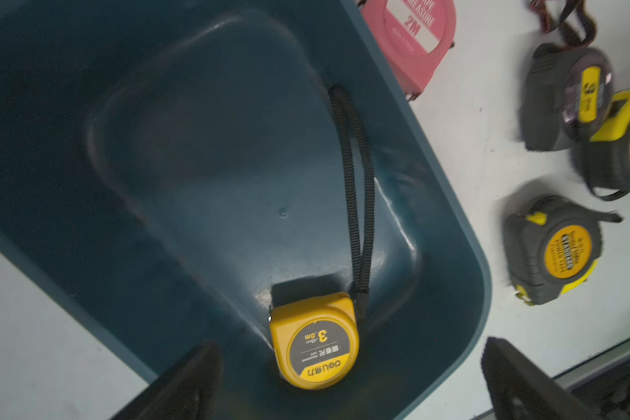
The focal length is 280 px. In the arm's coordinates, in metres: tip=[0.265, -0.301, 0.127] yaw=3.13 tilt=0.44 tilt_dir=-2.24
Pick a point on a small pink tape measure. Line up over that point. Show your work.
Small pink tape measure: pixel (410, 8)
Going straight down, the gripper lands at: (290, 241)
Error right in the image ≈ 0.075 m
Error up in the image ≈ 0.145 m
Image right, in the arm's axes = (cos(yaw), sin(yaw)) = (cos(3.13), sin(3.13)) = (-1.000, 0.012)
Image up, in the arm's axes = (-sin(yaw), cos(yaw)) = (-0.012, -1.000)
Move = error right × image right + error up × image up = 0.075 × (-1.000, 0.012) + 0.145 × (-0.012, -1.000) = (-0.077, -0.144) m
Goal = tip + move = (0.265, -0.301) + (-0.077, -0.144) = (0.188, -0.445) m
Length of the move = √((-0.077)² + (-0.144)²) = 0.163 m
Lined up already (within 0.02 m)? 0.163 ≥ 0.02, so no
